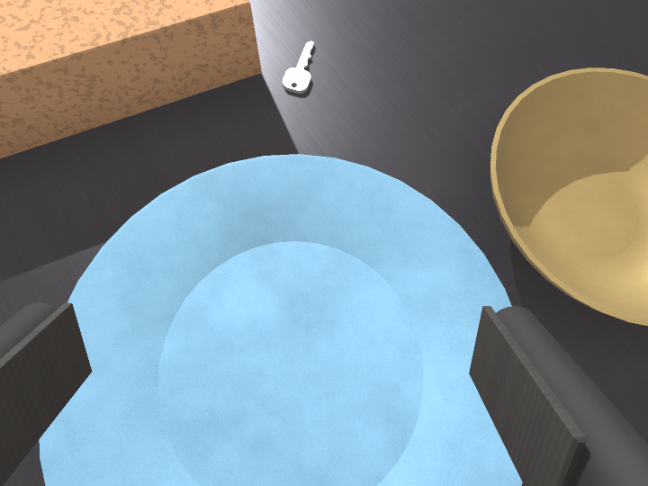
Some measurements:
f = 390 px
less depth (the bowl near column 580, row 185 vs the plate near column 282, row 338):
plate
pixel column 11, row 179–the key near column 299, row 73 distance (cm):
20.5
larger camera distance pixel column 267, row 58 or the box near column 112, row 60:
pixel column 267, row 58
closer to camera (the key near column 299, row 73 vs pixel column 148, row 218):
pixel column 148, row 218
Euclidean distance the plate near column 282, row 338 to the box near column 112, row 60 (cm):
19.0
sensor-to-pixel column 11, row 179 distance (cm):
25.1
